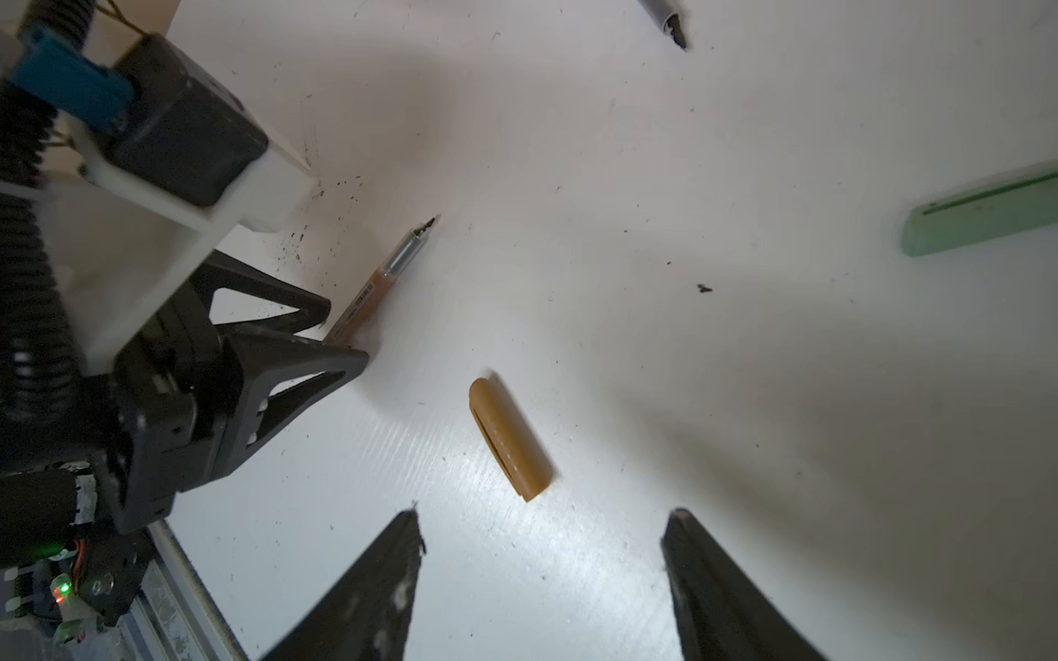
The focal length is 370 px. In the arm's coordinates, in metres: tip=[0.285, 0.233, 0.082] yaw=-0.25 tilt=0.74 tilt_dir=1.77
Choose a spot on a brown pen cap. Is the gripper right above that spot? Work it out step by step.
Brown pen cap: pixel (519, 455)
Spot straight below the gripper: (601, 478)
Offset right in the image ≈ -0.036 m
Offset up in the image ≈ 0.008 m
Image right, in the arm's axes = (cos(yaw), sin(yaw)) = (cos(-0.25), sin(-0.25)) = (0.969, -0.247)
Image up, in the arm's axes = (-sin(yaw), cos(yaw)) = (0.247, 0.969)
Move = offset right × image right + offset up × image up = -0.036 × (0.969, -0.247) + 0.008 × (0.247, 0.969) = (-0.033, 0.017) m
Target = tip + move = (0.285, 0.233) + (-0.033, 0.017) = (0.252, 0.250) m
Distance to move = √((-0.033)² + 0.017²) = 0.037 m
Lined up (within 0.02 m)? 0.037 ≥ 0.02, so no
